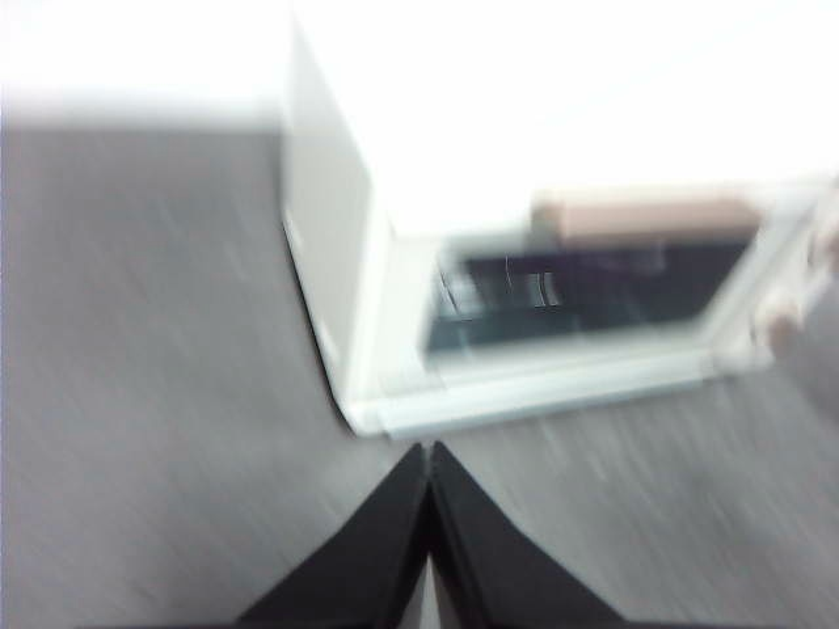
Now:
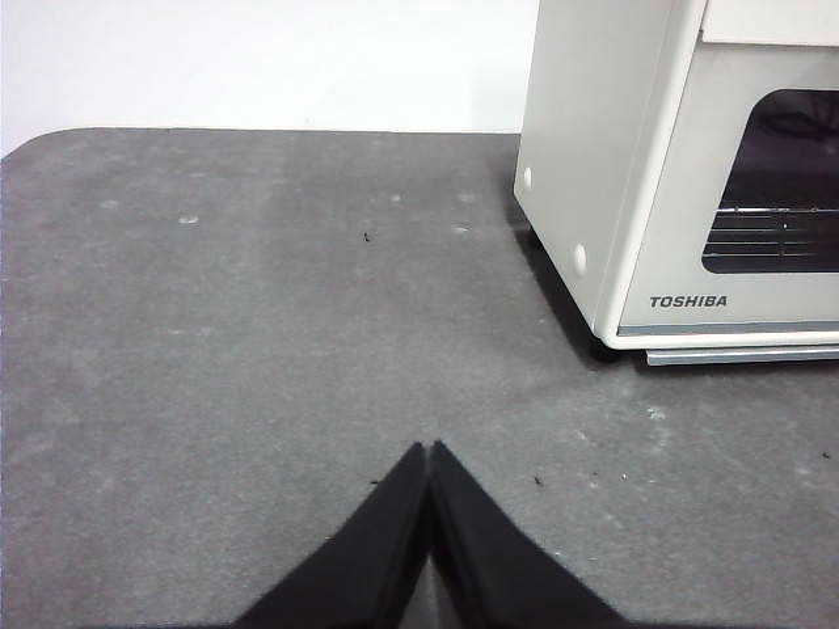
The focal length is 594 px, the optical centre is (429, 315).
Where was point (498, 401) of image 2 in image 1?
[260, 480]
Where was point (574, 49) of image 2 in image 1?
[319, 161]
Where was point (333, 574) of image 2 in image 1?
on the gripper
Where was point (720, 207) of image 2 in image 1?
[427, 331]
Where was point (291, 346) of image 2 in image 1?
[57, 440]
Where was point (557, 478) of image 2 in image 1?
hidden
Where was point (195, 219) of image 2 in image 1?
out of view
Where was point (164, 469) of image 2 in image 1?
out of view
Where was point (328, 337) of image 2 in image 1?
[96, 424]
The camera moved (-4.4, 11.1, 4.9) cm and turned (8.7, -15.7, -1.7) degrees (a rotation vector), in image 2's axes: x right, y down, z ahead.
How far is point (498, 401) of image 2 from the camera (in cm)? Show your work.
In image 1: (260, 480)
Lens distortion: small
Without the rotation = (260, 480) rotated by (-8.7, 15.7, 1.7) degrees = (417, 571)
Shift in y = 571 − 401 = 170 px
Pixels from centre = 571 − 315 = 256 px
Depth = (focal length × move down − pixels from centre × move ahead) ÷ shift = (594 × 11.1 − 256 × 4.9) ÷ 170 = (6593.4 − 1254.4) ÷ 170 = 5339 ÷ 170 = 31.4 cm
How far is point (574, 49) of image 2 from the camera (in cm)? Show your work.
In image 1: (319, 161)
Lens distortion: small
Without the rotation = (319, 161) rotated by (-8.7, 15.7, 1.7) degrees = (487, 255)
Shift in y = 255 − 49 = 206 px
Pixels from centre = 255 − 315 = -60 px
Depth = (focal length × move down − pixels from centre × move ahead) ÷ shift = (594 × 11.1 − (-60) × 4.9) ÷ 206 = (6593.4 − (-294)) ÷ 206 = 6887.4 ÷ 206 = 33.4 cm
